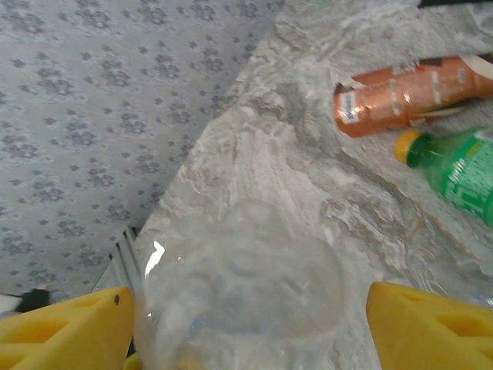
Q1. Assuming the green bottle located at (456, 162) stays put, should the brown bottle located at (414, 92) be carried down or up in the picture to reach it?
Options: up | down
A1. down

Q2. If the gripper were moved to the right, would it end up farther from the green bottle located at (456, 162)?
Options: Yes | No
A2. No

Q3. If the gripper were moved 70 mm forward, would its fingertips stop short of the green bottle located at (456, 162)?
Options: Yes | No
A3. Yes

Q4. gripper close to the brown bottle located at (414, 92): should it move right or left to line up?
Options: right | left
A4. right

